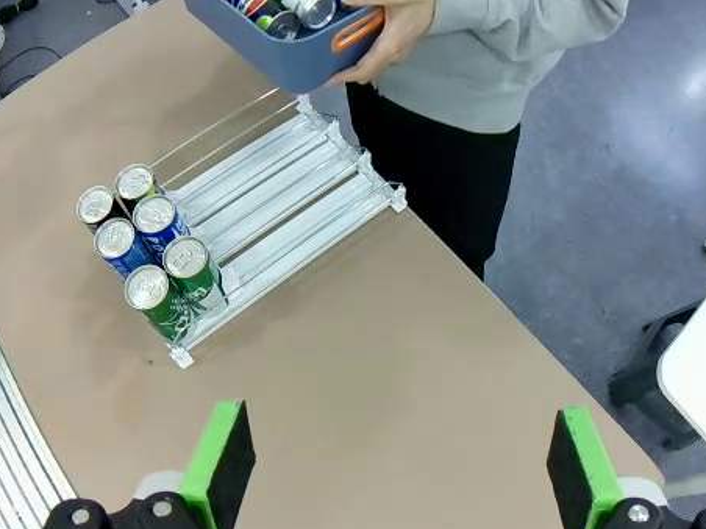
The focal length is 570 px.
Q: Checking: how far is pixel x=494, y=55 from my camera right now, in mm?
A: Looks like 656 mm.
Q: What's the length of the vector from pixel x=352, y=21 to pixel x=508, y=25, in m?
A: ~0.177 m
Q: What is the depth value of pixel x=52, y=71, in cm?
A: About 92.0 cm from the camera.
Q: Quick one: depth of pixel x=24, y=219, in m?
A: The depth is 0.789 m.
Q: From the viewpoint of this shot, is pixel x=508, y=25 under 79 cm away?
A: yes
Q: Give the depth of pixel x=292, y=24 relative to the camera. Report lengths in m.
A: I'd say 0.582 m.
